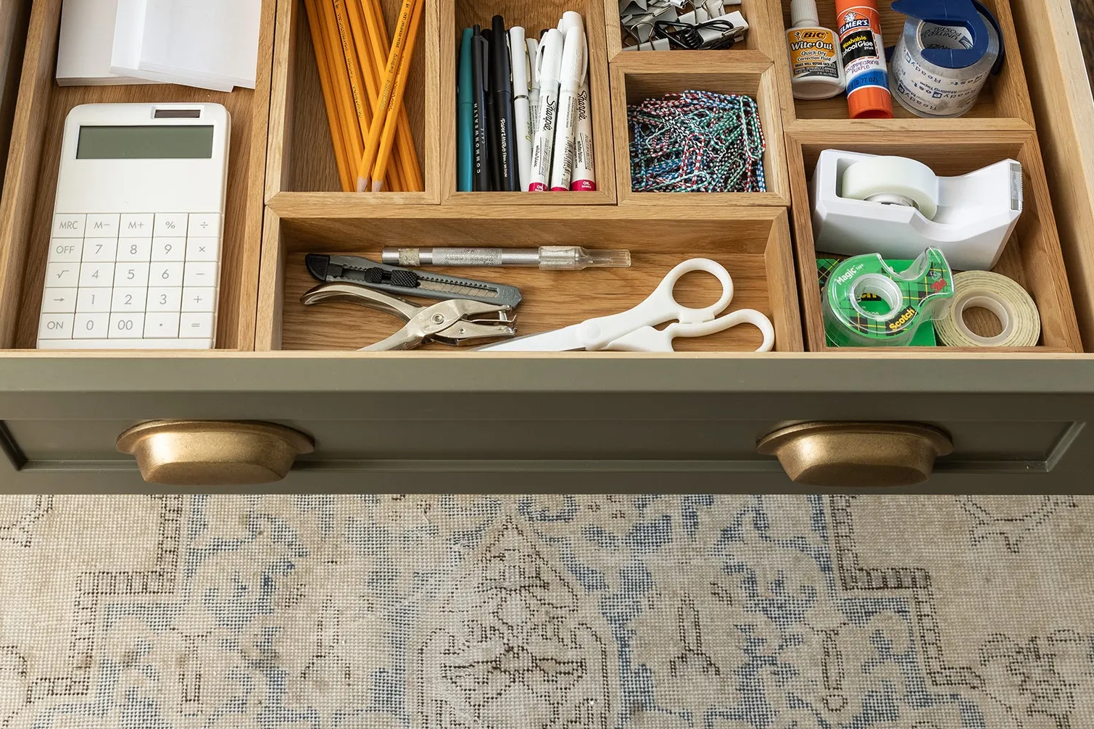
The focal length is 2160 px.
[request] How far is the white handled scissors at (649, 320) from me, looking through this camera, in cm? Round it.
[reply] 148 centimetres
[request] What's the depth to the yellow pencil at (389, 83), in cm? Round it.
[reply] 154 centimetres
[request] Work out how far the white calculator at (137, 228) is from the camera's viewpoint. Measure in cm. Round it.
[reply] 148 centimetres
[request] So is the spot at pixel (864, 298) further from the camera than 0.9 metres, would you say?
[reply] yes
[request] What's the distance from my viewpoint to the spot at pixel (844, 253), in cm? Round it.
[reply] 151 centimetres
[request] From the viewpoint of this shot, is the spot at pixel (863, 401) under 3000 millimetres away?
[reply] yes
